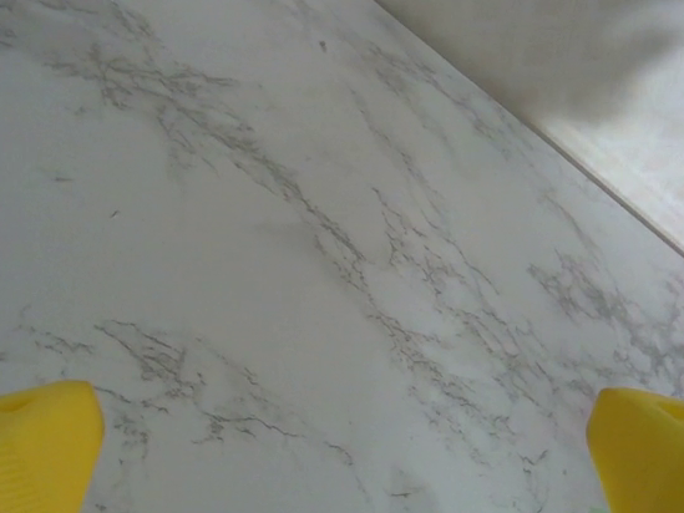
(1) Report the depth value at the surface at 47,437.
Solution: It's about 78 mm away.
(2) Please report the distance between the lens and the surface at 126,130.
Solution: Estimated at 233 mm.
(3) I'd like the distance from the camera to the surface at 318,218.
Solution: Approximately 282 mm.
(4) How far does the surface at 146,389 lie from the point of view of this shot?
Solution: I'd estimate 196 mm.
